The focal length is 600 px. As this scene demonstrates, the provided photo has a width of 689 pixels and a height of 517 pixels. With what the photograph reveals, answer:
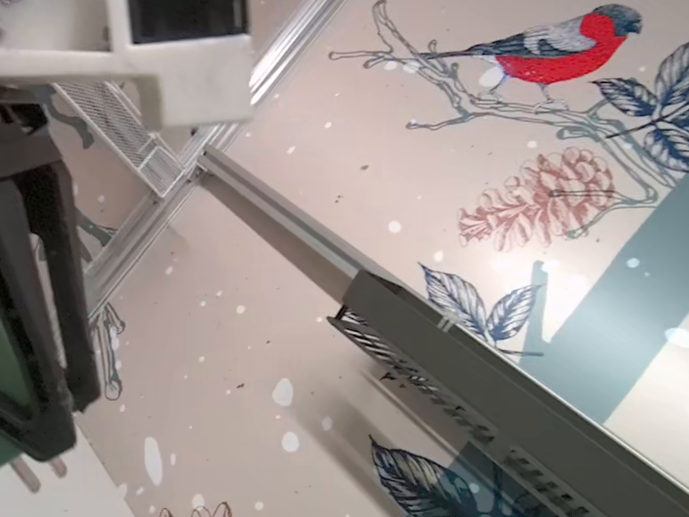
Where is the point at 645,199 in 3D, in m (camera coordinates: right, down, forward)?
(0.310, -0.055, 0.777)

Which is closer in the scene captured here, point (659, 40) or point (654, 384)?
point (654, 384)

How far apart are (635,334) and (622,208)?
5.50 inches

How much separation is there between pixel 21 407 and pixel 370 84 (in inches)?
33.06

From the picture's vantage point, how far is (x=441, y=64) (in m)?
0.93

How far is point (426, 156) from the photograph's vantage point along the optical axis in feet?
2.87

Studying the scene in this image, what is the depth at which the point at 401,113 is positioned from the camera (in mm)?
912

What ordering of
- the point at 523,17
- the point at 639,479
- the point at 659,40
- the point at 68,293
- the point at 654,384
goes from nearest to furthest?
1. the point at 68,293
2. the point at 639,479
3. the point at 654,384
4. the point at 659,40
5. the point at 523,17

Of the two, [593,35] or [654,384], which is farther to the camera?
[593,35]

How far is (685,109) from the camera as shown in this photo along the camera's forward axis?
0.81 meters

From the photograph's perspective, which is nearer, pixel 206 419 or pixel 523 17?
pixel 206 419

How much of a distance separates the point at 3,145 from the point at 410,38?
865mm

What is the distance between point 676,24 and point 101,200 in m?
0.76

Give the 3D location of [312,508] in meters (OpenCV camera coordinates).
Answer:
(-0.041, 0.278, 0.712)

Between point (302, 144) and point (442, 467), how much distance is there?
47.4 cm

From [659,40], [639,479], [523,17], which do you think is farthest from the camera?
[523,17]

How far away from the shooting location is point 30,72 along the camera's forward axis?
139mm

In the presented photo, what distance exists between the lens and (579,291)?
0.75 meters

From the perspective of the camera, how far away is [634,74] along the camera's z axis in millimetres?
847

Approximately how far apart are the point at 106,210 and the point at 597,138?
2.133 feet

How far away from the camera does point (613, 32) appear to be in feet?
2.88

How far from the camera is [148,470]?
0.78 metres

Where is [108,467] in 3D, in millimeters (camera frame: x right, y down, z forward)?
(-334, 279, 790)
